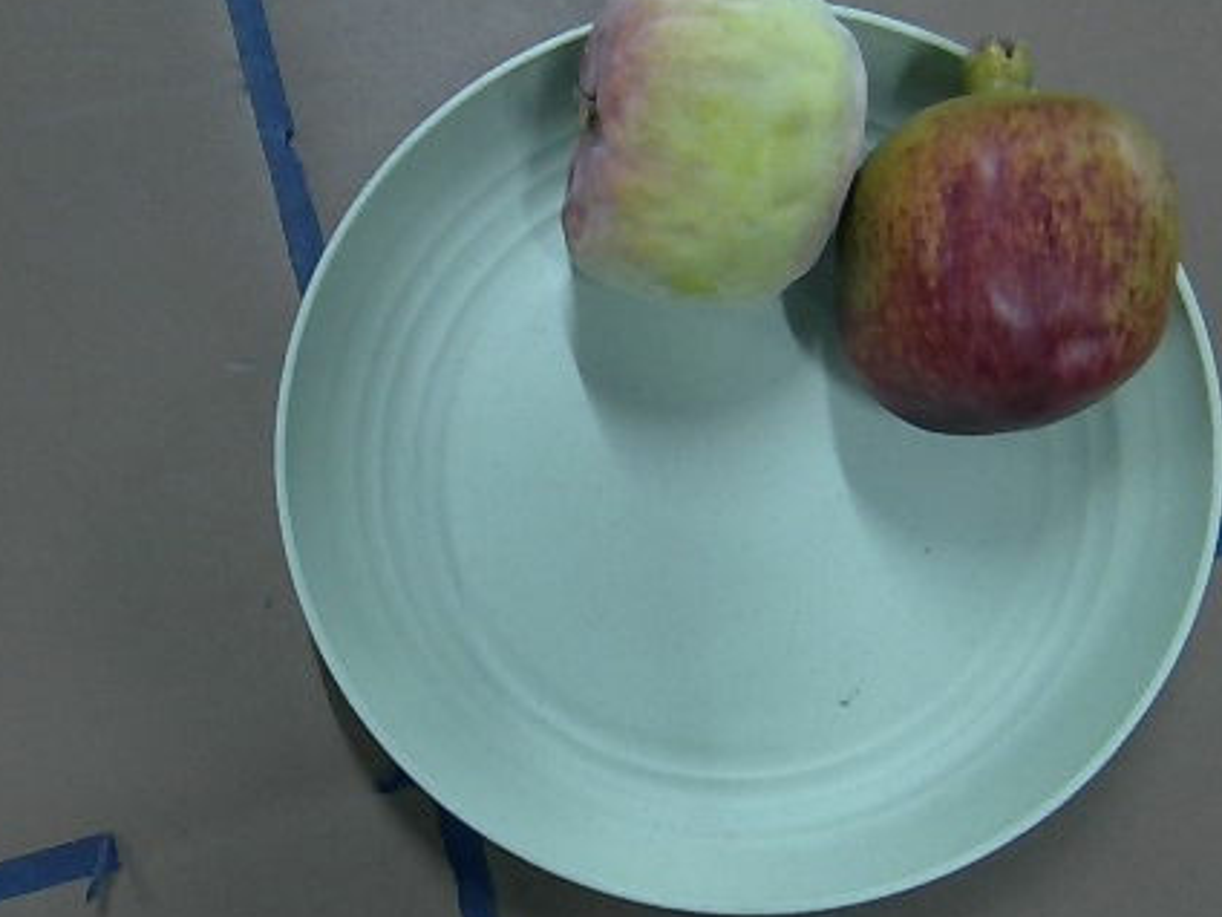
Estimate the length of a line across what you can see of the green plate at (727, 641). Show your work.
True size ≈ 22.4 cm
Opposite edges: (291, 338), (1156, 691)
Size in pixels = √((1156 − 291)² + (691 − 338)²) = 934 px
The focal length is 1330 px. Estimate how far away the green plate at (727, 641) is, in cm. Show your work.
Distance from the camera = focal length × true size ÷ size in pixels = 1330 × 22.4 ÷ 934 = 31.9 cm
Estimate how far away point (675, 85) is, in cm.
28.8
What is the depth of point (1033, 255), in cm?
27.8
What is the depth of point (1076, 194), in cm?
27.7
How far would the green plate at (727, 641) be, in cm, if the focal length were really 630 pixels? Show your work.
Distance from the camera = focal length × true size ÷ size in pixels = 630 × 22.4 ÷ 934 = 15.1 cm
